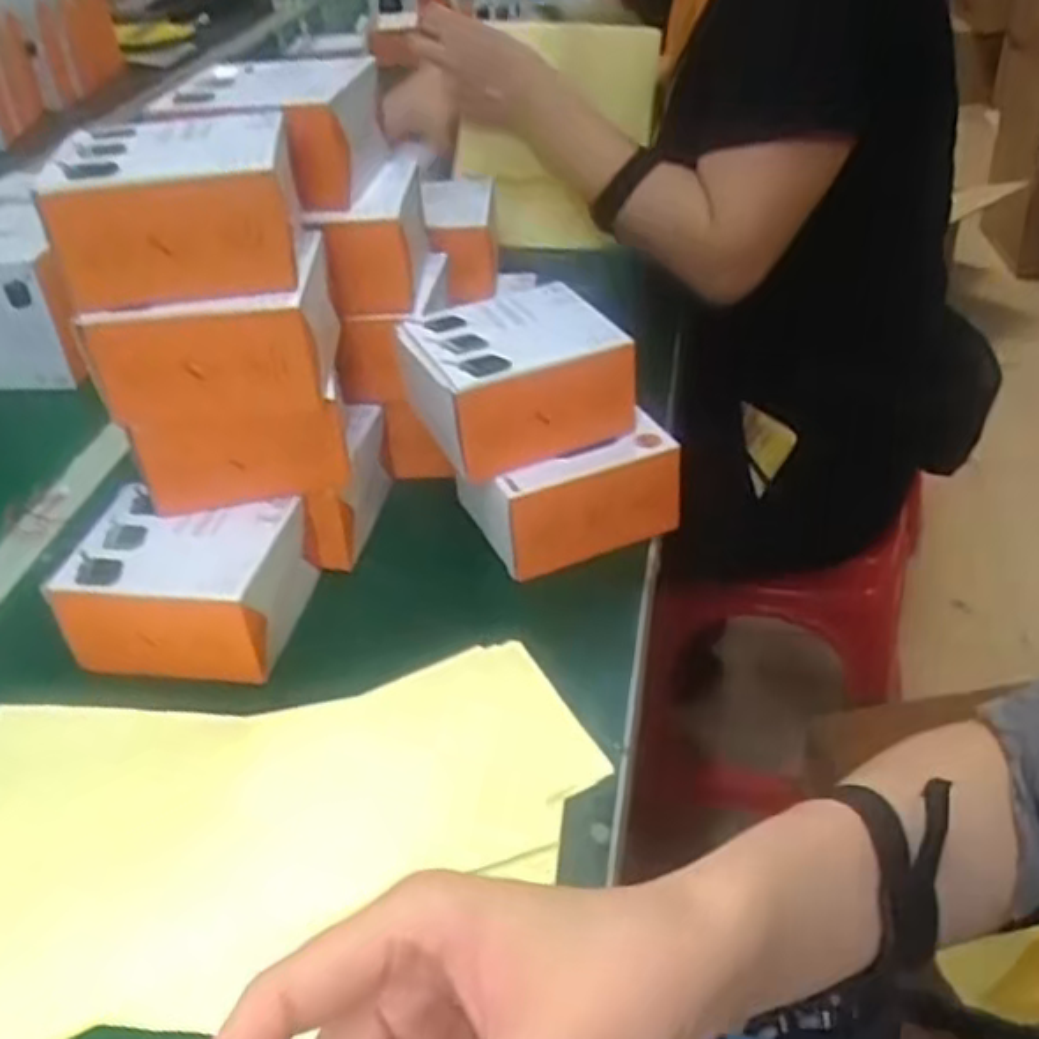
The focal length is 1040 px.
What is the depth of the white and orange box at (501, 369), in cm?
61.6
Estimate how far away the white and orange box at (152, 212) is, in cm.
52.6
